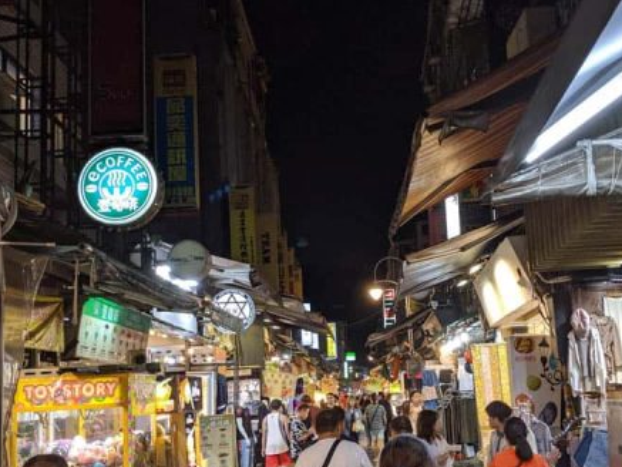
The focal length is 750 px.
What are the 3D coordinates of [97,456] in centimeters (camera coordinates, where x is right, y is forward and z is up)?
(-235, 825, -246)

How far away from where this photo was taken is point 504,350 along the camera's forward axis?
13392 mm

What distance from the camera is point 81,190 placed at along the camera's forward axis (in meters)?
11.3

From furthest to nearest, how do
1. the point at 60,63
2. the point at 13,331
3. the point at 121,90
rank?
the point at 60,63
the point at 121,90
the point at 13,331

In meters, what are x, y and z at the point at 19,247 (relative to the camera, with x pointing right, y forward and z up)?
(-2.60, 6.82, -0.13)

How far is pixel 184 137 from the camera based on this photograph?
17.1 metres

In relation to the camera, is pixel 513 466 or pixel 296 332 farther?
pixel 296 332

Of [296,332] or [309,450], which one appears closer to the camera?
[309,450]

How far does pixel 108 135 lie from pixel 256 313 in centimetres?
749

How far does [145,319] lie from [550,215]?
584 centimetres

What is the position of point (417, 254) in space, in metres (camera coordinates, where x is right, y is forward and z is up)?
(1.80, 12.47, -0.35)

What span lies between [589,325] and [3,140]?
1020 cm

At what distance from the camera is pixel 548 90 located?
608 centimetres

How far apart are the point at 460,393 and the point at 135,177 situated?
35.6 ft

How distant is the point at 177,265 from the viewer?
1448 cm

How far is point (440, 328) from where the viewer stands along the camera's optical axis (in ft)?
68.0

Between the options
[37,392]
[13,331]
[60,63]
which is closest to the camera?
[13,331]

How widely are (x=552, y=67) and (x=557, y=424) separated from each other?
773cm

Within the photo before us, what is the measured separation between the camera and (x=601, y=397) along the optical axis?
976cm

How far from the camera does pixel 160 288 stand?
1002cm

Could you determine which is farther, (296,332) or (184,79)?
(296,332)

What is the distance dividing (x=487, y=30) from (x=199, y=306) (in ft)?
32.5

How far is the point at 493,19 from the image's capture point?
1696cm
